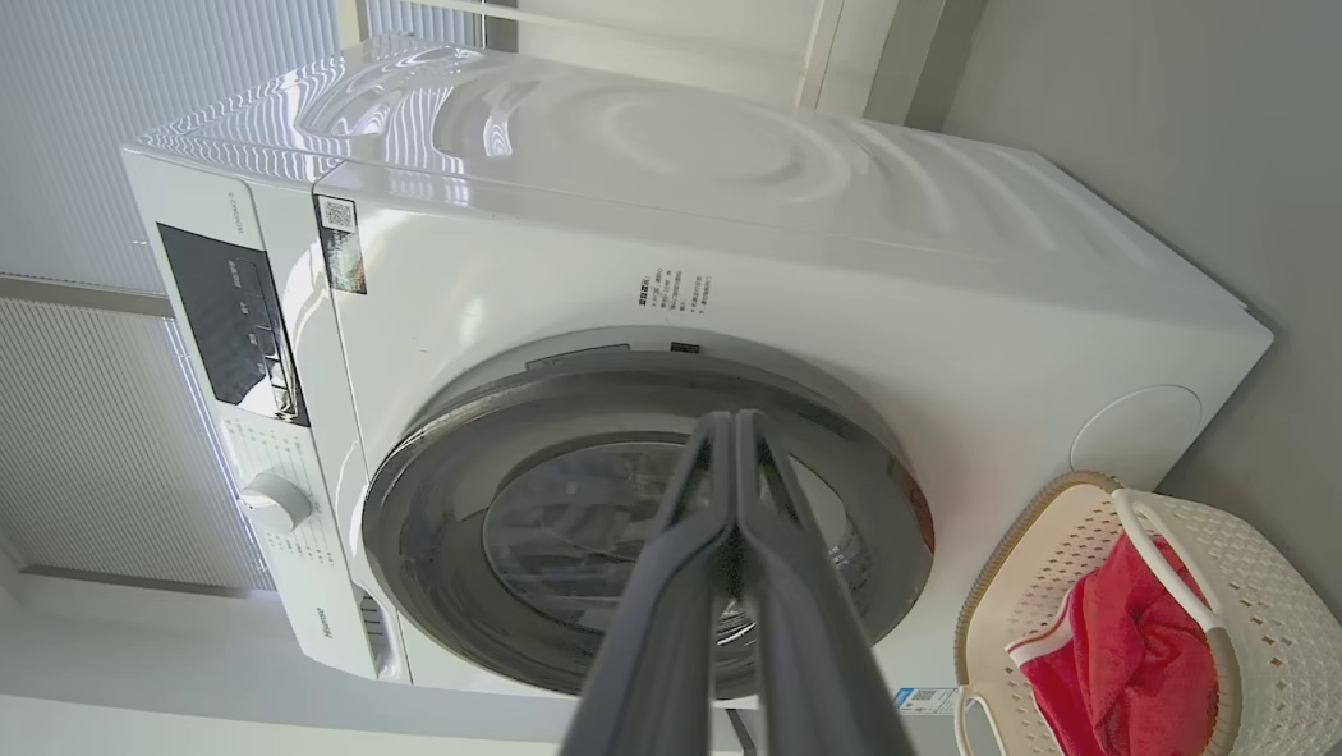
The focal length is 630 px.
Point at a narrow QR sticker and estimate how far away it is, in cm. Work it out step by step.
Pixel: (339, 241)
Opposite edges: (332, 197), (347, 292)
Apparent size = sqrt((347 - 332)^2 + (292 - 197)^2) = 96 px
True size ≈ 6.4 cm
Depth = focal length * true size / apparent size = 630 * 6.4 / 96 = 42.0 cm
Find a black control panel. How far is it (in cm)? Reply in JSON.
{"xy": [231, 311], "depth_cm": 44.7}
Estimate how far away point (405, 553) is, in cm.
52.3
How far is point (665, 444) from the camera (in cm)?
47.3
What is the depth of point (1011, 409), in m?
0.478
